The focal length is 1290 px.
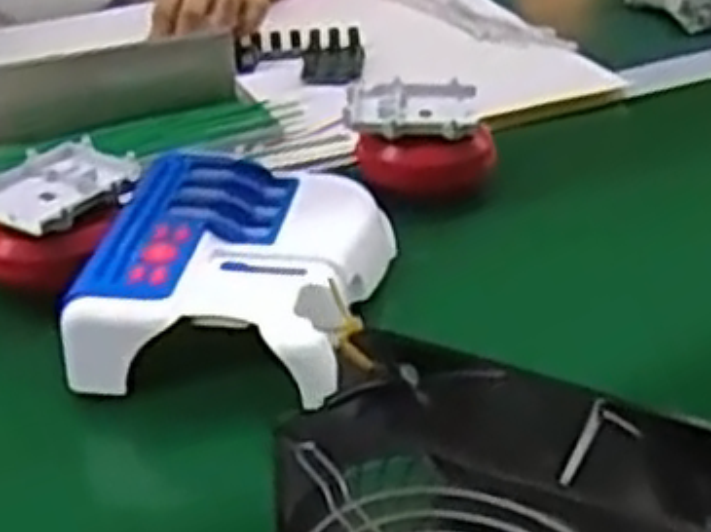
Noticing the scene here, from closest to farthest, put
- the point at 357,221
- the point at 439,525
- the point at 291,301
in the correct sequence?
1. the point at 439,525
2. the point at 291,301
3. the point at 357,221

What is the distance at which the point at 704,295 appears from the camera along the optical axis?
100.6 cm

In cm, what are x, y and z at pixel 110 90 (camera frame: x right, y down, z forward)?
(-16.4, -11.7, 87.1)

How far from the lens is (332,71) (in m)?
0.98

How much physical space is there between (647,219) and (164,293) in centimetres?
48.0

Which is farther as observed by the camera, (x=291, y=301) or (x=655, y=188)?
(x=655, y=188)

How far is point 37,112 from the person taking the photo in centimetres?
86.0

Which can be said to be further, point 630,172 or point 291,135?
point 630,172

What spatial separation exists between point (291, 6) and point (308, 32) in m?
0.09

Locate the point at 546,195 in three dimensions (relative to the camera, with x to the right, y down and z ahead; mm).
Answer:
(140, -51, 939)

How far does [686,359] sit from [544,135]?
215 millimetres

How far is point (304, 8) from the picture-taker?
1.09 meters

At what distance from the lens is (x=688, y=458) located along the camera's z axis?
0.40 meters

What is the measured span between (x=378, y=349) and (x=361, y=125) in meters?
0.40

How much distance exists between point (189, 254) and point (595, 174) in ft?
1.36

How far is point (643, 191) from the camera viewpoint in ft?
3.23

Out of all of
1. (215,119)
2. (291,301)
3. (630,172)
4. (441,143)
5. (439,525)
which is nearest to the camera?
(439,525)

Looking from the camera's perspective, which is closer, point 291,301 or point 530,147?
point 291,301

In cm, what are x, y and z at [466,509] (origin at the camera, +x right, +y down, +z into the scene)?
(3.4, 7.4, 38.8)

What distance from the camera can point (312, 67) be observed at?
3.222 feet

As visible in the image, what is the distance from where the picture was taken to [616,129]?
0.97 meters

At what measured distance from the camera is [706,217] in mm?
1000

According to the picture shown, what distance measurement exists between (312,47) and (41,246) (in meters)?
0.36
